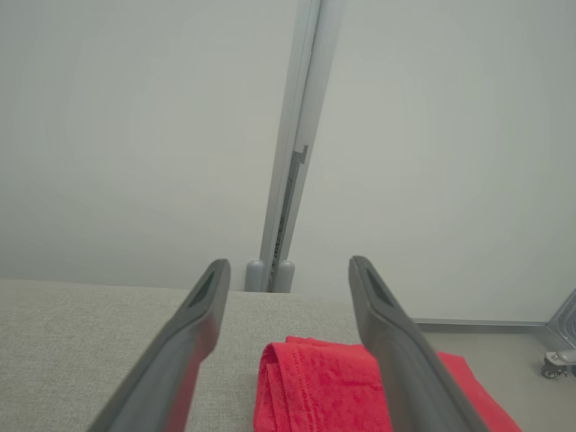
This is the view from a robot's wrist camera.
**Please tell me the depth of pixel 510,160 as seen from the camera. Answer in m. Just the number.**
0.628

**i need the depth for pixel 131,169
Answer in m. Just the number.**
0.558

**Which one is less deep in the scene, pixel 270,180 or pixel 280,29?**
pixel 280,29

**Pixel 64,17 and pixel 420,155: which one is nearer to the camera?**
pixel 64,17

**please estimate depth for pixel 453,280
Answer in m. Just the number.**
0.764

